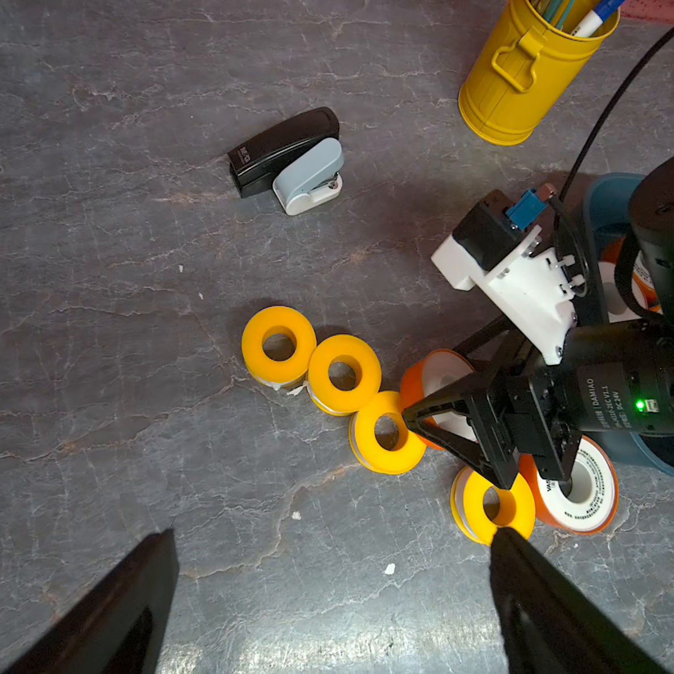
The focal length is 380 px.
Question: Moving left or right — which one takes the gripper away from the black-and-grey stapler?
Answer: right

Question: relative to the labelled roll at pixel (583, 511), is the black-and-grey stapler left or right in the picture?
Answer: left

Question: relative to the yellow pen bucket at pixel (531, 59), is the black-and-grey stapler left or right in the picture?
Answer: left

